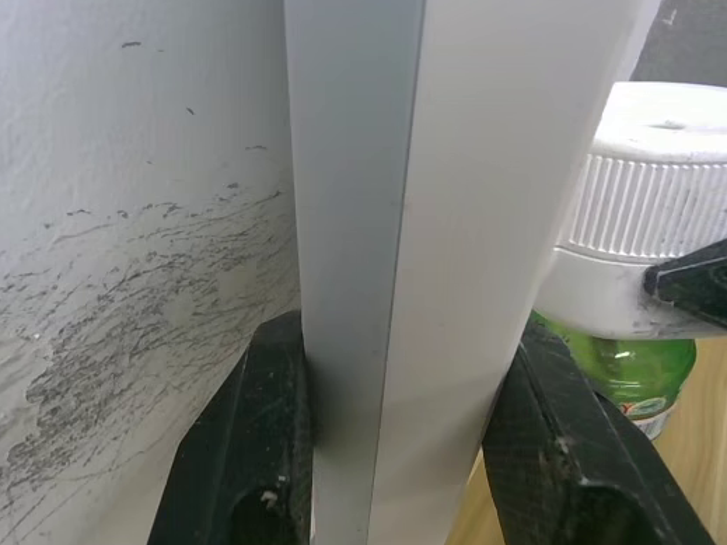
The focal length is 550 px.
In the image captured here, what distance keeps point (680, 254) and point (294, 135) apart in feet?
0.276

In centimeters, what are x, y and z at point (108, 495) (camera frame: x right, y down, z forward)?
(-5.9, 5.1, 12.4)

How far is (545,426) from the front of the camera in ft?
0.204

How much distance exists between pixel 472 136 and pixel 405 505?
65mm

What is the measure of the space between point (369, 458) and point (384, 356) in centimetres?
2.2

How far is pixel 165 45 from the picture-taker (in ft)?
0.279

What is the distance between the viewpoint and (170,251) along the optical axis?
105 millimetres

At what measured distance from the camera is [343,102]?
0.176ft

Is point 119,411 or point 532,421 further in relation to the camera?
point 119,411

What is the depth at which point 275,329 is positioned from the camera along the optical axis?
80mm

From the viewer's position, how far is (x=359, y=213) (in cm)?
5.8

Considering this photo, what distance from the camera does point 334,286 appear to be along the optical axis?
0.064m

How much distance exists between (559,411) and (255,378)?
3.7cm

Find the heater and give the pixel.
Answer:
(682,184)

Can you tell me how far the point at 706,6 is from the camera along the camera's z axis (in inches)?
25.93

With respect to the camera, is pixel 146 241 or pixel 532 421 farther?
pixel 146 241

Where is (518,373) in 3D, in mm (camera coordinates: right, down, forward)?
(20, 13, 72)

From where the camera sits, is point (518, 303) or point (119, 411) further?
point (119, 411)
